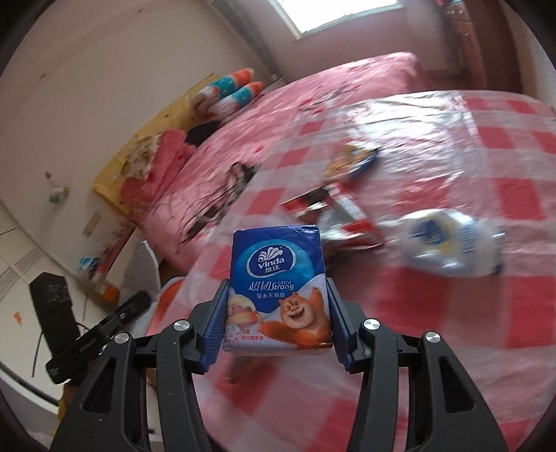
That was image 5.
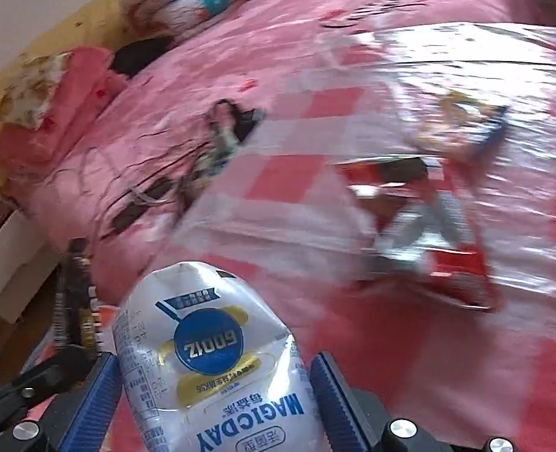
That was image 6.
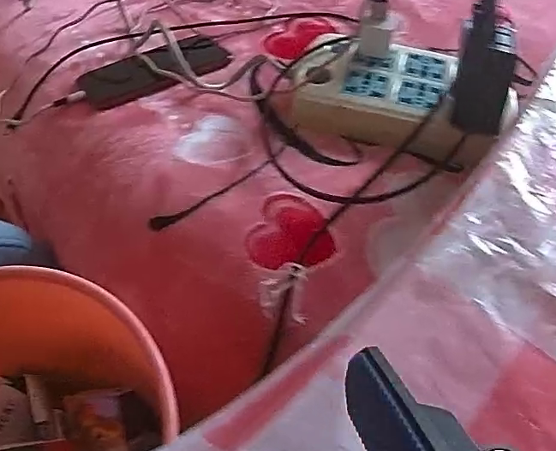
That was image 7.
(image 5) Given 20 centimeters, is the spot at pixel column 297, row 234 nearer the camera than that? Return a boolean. True
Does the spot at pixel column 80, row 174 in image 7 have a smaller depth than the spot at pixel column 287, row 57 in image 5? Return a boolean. True
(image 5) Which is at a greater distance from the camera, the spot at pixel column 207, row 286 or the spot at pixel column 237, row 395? The spot at pixel column 207, row 286.
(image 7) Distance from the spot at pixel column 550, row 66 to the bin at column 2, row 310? 36.4 centimeters.
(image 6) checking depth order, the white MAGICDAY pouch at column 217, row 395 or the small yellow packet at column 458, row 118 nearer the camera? The white MAGICDAY pouch.
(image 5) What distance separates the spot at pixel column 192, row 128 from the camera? 179.7 centimeters.
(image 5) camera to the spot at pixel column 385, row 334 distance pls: 6.8 centimeters.
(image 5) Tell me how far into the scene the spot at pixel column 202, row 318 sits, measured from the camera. 8.2 centimeters.
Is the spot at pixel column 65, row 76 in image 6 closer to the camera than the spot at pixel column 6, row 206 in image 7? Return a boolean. False
